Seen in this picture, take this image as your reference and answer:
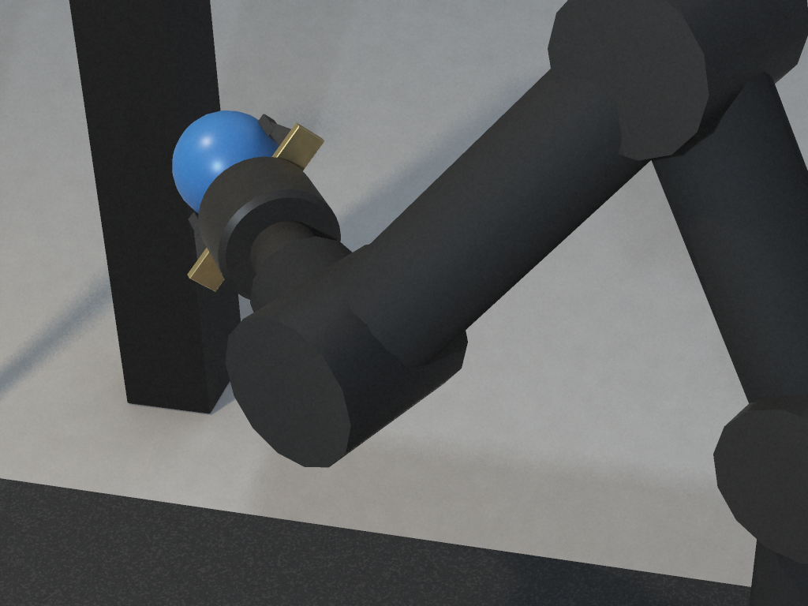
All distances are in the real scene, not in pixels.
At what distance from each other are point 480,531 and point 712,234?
59.02 inches

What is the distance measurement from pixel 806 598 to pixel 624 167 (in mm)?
245

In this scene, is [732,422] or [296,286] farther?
[296,286]

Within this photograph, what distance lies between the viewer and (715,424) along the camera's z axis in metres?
2.410

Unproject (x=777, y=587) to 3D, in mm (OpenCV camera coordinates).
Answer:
(194, 147, 827)

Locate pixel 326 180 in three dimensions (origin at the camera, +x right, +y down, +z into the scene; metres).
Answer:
(-0.152, -0.240, 3.120)

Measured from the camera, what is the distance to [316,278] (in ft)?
2.727

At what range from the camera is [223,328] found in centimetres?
247.9

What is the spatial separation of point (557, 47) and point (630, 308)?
197.0cm

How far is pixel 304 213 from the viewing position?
3.050 feet

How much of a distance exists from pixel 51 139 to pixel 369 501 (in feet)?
4.545

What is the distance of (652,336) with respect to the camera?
2.618 metres

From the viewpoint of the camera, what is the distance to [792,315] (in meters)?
0.756

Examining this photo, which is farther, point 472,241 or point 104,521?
point 104,521

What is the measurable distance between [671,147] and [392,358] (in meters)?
0.177

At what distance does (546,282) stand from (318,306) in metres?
1.993

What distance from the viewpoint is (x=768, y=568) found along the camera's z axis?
0.831m

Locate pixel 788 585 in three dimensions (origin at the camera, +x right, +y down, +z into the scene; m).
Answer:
(0.198, 0.146, 0.822)

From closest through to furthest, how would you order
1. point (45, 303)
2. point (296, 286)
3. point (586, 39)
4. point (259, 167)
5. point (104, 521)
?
point (586, 39) → point (296, 286) → point (259, 167) → point (104, 521) → point (45, 303)

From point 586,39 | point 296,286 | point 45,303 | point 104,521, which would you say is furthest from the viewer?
point 45,303

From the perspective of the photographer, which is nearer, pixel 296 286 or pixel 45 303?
pixel 296 286

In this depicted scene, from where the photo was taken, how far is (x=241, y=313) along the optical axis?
271.2 centimetres

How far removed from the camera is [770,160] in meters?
0.743
